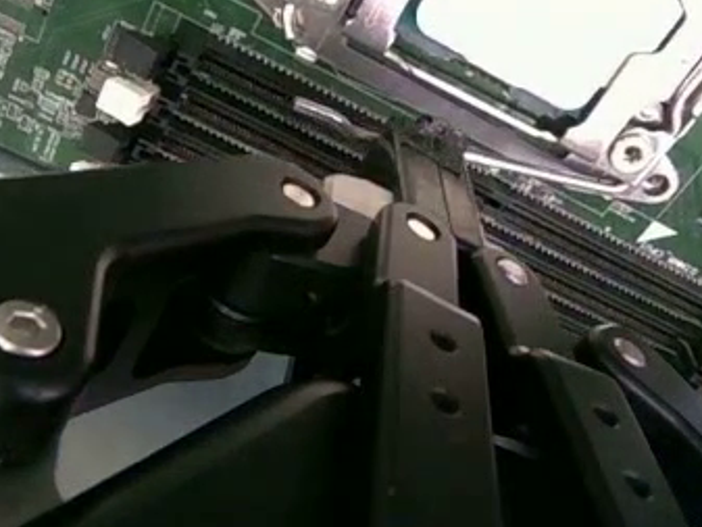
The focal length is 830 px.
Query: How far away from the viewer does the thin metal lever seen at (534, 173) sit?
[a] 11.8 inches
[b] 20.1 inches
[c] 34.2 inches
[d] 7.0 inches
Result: [d]
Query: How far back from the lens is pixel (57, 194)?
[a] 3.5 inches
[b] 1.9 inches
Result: [a]
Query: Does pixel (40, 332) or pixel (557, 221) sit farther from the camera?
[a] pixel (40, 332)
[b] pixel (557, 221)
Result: [b]
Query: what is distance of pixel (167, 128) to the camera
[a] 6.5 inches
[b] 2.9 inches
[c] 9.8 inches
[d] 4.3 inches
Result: [a]
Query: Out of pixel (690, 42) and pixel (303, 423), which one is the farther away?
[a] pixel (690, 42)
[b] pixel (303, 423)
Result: [a]
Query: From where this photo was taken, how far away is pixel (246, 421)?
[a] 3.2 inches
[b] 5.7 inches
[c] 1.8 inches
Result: [a]
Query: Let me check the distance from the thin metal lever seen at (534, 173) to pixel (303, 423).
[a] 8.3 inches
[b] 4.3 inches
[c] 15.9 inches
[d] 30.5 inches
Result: [b]
